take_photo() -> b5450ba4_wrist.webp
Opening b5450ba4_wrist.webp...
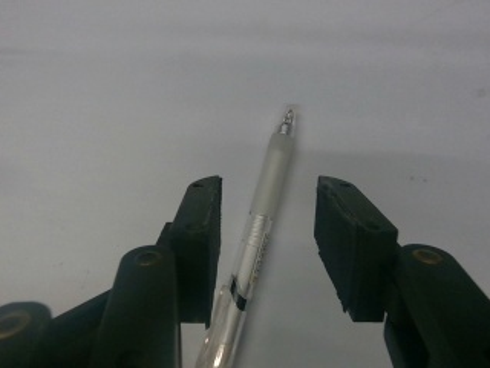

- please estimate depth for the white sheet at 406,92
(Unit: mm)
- ~155 millimeters
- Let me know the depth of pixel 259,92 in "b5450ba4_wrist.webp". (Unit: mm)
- ~165 millimeters
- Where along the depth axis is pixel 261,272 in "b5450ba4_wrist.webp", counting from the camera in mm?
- ~153 millimeters
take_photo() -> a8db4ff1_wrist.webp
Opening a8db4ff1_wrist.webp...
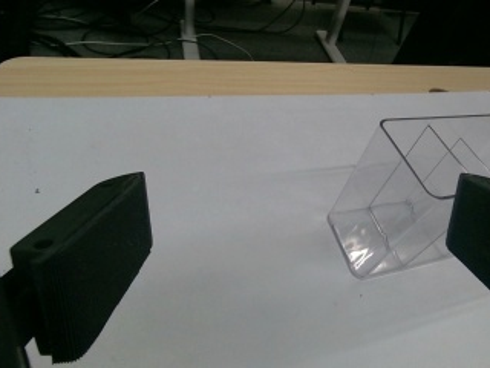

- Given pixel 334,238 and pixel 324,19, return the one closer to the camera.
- Pixel 334,238
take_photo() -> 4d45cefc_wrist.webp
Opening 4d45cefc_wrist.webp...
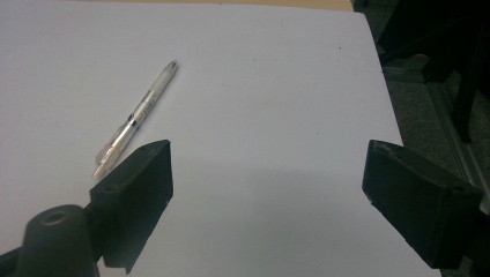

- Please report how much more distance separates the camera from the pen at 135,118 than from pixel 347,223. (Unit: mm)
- ~49 millimeters
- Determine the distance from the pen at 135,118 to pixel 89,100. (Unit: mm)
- ~68 millimeters
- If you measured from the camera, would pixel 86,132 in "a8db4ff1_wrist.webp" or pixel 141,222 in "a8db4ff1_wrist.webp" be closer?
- Pixel 141,222 in "a8db4ff1_wrist.webp"
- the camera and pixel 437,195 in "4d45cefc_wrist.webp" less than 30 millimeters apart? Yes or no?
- No
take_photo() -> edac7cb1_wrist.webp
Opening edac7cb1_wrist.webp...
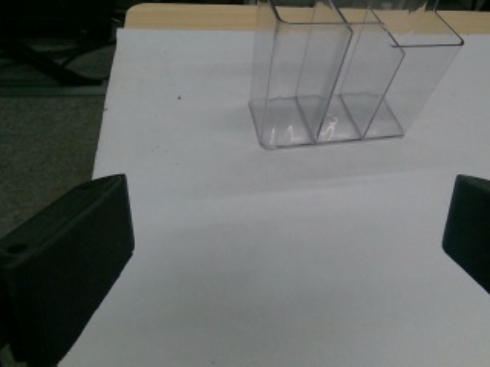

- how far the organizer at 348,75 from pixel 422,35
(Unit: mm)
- ~79 millimeters
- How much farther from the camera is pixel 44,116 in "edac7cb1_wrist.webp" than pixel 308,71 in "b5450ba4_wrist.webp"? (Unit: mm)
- 982 millimeters
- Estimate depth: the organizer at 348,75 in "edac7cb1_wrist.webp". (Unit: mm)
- ~206 millimeters
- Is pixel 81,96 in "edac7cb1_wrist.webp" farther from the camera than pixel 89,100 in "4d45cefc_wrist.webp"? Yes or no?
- Yes
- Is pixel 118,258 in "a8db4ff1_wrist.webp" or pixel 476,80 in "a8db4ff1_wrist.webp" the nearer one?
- Pixel 118,258 in "a8db4ff1_wrist.webp"
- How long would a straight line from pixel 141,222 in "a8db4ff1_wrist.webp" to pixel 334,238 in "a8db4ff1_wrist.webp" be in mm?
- ~196 millimeters
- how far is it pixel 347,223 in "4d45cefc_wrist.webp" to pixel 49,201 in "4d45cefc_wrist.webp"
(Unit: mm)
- ~224 millimeters
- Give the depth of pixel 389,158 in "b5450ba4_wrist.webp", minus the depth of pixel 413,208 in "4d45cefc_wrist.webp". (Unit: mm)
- 79 millimeters
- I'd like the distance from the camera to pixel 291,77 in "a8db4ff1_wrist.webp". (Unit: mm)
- ~428 millimeters
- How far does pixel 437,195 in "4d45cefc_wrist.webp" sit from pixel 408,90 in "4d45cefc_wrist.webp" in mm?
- ~1408 millimeters
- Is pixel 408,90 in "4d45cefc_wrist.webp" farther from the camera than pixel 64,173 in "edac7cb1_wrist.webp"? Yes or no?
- Yes
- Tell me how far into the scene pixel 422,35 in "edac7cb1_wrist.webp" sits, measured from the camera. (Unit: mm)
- ~233 millimeters
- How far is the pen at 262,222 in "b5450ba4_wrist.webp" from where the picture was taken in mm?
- ~148 millimeters
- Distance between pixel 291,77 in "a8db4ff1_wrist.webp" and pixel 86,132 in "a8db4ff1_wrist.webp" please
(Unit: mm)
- ~254 millimeters
